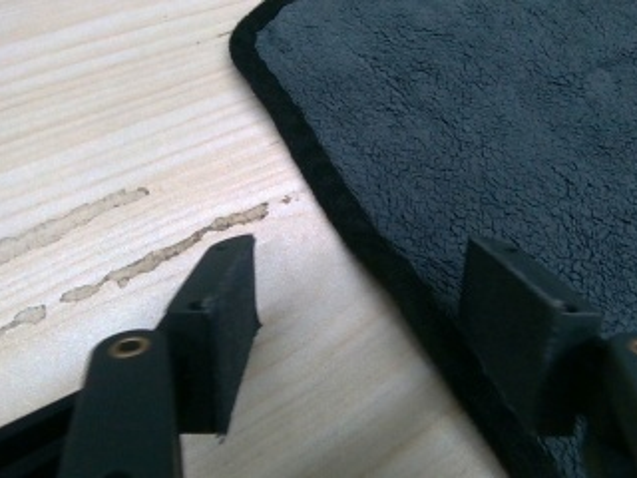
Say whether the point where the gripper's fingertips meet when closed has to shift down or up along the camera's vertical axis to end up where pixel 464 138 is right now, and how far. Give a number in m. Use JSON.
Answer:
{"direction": "up", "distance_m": 0.041}

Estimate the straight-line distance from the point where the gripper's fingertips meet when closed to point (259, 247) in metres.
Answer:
0.03

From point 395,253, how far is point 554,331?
5.7 cm

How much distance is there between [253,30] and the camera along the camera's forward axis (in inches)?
6.50

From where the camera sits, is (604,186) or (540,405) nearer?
(540,405)

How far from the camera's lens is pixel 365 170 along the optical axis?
137mm

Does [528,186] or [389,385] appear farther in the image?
[528,186]

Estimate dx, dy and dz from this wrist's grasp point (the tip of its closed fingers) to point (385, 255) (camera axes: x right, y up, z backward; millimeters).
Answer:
(8, 3, -8)

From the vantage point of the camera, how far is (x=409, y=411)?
0.339 feet

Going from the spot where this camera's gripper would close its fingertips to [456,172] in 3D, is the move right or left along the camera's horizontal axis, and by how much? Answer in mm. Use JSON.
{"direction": "right", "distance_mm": 33}

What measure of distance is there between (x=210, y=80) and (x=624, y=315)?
0.15 meters

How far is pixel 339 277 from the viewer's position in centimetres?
12.0

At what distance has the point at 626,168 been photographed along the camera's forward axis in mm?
136

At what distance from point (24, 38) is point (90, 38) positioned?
0.083 feet

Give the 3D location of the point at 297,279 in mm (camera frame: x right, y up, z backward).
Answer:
(-6, -11, -119)

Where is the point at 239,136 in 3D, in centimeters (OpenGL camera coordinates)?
(-2.6, 3.4, -14.4)

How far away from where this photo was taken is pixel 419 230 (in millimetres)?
126

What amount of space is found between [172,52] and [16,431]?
0.14 metres

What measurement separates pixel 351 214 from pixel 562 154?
0.07 metres

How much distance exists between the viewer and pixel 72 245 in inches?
4.88

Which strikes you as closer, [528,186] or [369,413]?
[369,413]

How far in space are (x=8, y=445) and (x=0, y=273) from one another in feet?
0.25

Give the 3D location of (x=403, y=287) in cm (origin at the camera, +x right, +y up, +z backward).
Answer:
(2.3, -1.3, -11.7)

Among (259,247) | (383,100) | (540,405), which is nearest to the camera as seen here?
(540,405)

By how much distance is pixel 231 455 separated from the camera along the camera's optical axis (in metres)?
0.10

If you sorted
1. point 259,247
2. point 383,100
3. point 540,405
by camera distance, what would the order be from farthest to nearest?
point 383,100, point 259,247, point 540,405

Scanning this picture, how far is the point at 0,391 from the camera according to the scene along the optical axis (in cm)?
10.5
